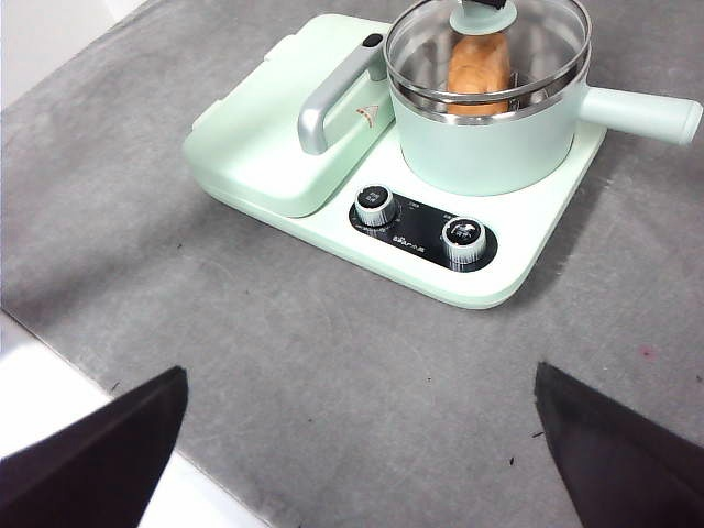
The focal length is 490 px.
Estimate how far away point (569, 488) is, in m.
0.107
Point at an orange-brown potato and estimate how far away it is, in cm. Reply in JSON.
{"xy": [480, 65], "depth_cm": 38.6}
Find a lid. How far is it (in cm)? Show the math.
Location: (546, 33)
Edges: (386, 56), (586, 56)
Apparent size = 586 - 386 = 200 px
Actual size ≈ 15.2 cm
Distance = focal length * actual size / apparent size = 490 * 15.2 / 200 = 37.2 cm
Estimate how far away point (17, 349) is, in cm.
49.7
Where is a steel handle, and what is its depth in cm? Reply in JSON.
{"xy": [367, 57], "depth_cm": 44.7}
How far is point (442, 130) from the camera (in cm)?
37.5
